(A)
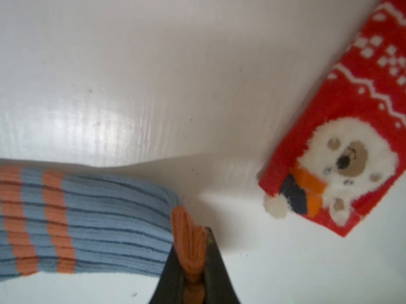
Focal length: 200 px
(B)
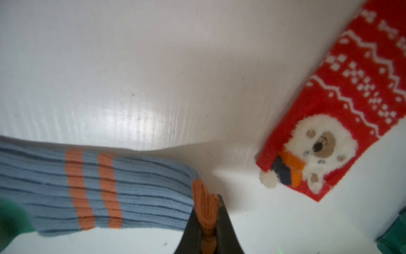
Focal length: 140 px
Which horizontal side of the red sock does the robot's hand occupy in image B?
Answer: Left.
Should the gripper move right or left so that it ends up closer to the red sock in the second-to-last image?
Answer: Right.
